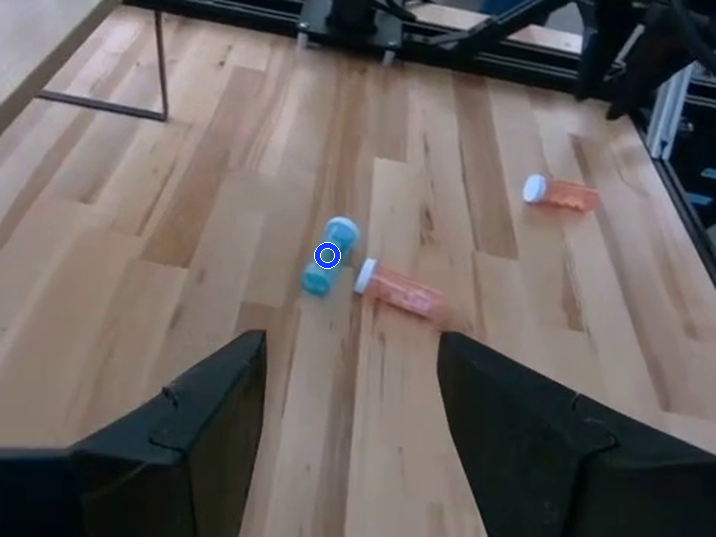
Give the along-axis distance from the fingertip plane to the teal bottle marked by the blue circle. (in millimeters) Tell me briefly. About 256mm along the axis.
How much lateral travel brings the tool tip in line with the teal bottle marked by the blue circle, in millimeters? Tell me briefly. 4mm left to line up with the teal bottle marked by the blue circle.
